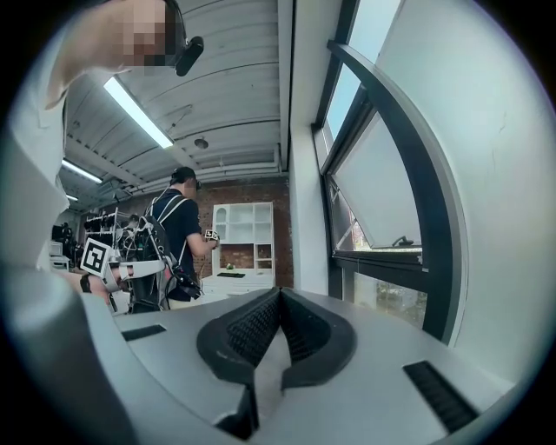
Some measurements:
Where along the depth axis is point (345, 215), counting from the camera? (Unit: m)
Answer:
1.12
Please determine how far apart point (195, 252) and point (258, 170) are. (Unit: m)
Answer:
1.86
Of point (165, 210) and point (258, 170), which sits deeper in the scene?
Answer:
point (258, 170)
